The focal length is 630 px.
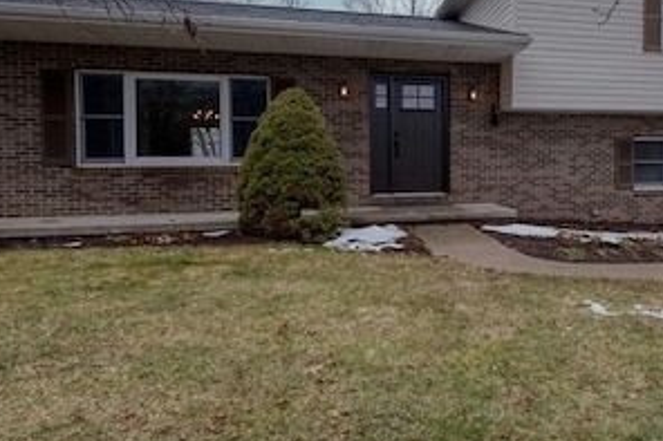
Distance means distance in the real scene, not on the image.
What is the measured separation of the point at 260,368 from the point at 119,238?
17.3 feet

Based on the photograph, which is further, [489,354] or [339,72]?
[339,72]

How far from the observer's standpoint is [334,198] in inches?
322

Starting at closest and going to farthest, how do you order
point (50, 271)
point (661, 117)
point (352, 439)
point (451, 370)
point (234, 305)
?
point (352, 439)
point (451, 370)
point (234, 305)
point (50, 271)
point (661, 117)

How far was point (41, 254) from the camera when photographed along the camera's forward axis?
7.90 m

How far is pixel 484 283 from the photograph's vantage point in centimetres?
589

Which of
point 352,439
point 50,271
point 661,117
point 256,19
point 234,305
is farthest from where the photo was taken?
point 661,117

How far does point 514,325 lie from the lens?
4.65m

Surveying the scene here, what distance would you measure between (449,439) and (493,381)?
75 centimetres

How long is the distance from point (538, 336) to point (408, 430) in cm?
167

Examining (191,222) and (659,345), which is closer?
(659,345)

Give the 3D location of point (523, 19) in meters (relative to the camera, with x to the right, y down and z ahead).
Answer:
(3.17, -3.33, 9.77)

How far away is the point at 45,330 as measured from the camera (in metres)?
4.99

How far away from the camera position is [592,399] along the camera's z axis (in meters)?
3.36

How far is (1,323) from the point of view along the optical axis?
5.20m

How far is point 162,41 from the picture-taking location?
9.26 meters

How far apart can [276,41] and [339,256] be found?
3751 mm

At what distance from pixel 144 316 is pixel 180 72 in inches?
221

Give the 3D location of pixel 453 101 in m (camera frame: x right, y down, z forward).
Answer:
(2.13, -2.04, 10.45)

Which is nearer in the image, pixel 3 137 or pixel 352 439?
pixel 352 439

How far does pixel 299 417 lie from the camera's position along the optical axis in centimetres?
338

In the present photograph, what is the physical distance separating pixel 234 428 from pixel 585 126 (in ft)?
31.1

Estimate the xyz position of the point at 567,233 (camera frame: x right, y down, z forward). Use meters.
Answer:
(3.50, 0.20, 8.74)
